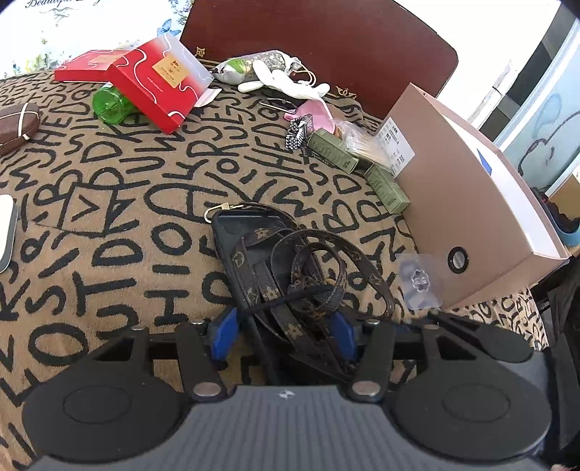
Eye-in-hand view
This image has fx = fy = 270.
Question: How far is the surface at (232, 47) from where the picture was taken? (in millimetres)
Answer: The depth is 337 mm.

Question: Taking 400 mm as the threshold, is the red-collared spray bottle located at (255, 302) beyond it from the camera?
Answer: This photo doesn't show any red-collared spray bottle.

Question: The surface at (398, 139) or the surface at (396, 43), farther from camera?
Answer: Looks like the surface at (396, 43).

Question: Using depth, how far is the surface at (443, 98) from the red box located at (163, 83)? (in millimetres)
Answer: Best guess: 611 mm.

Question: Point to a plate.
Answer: I don't see a plate.

